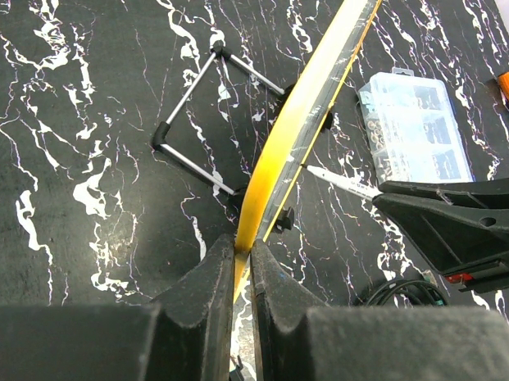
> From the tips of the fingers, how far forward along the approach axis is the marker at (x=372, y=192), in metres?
0.113 metres
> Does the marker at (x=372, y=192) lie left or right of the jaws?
Right
